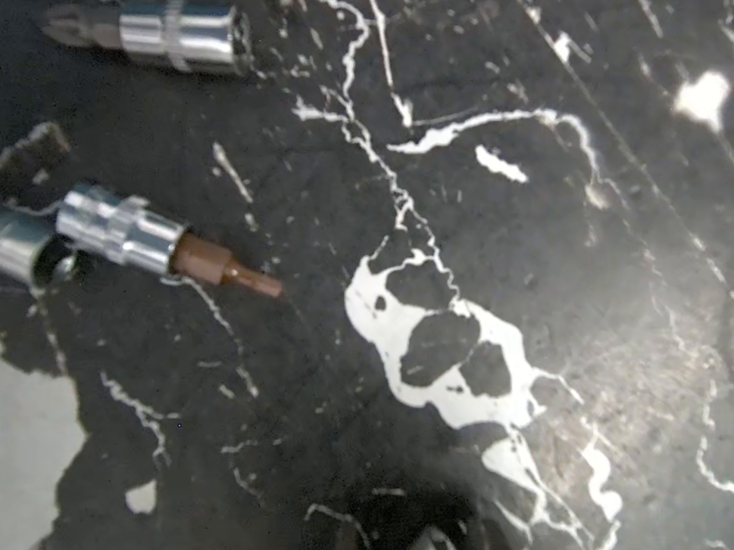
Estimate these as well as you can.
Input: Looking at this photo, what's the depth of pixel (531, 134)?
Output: I'd say 9.5 centimeters.
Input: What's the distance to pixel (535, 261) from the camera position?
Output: 9.6 centimeters.
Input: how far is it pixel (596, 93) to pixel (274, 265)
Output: About 7.0 centimeters apart.
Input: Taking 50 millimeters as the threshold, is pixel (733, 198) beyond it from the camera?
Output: Yes
